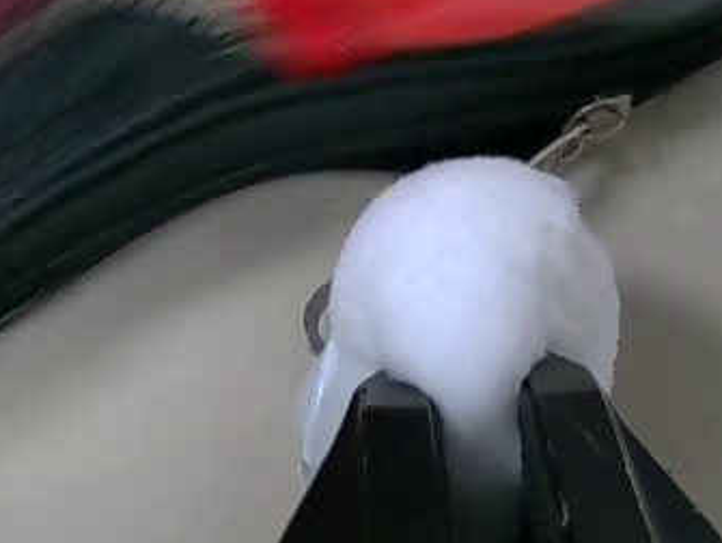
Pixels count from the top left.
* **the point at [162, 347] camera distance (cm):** 13.5
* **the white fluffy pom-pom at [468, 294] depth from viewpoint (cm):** 8.1
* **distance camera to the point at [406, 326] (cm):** 8.2
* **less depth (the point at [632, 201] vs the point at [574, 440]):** point at [574, 440]
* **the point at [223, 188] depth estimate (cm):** 13.9
